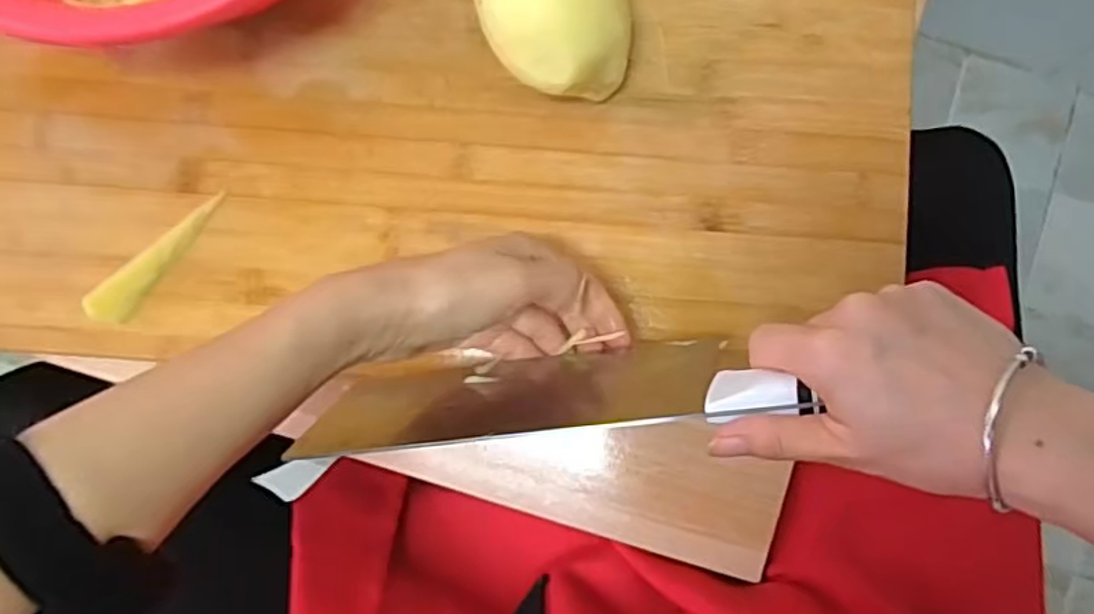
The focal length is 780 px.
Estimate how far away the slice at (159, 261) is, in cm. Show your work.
Opposite edges: (82, 309), (222, 198)
Physical size: about 9.6 cm
Size in the image = sqrt((222 - 82)^2 + (309 - 198)^2) = 179 px
Distance from the camera = focal length * physical size / size in the image = 780 * 9.6 / 179 = 41.8 cm
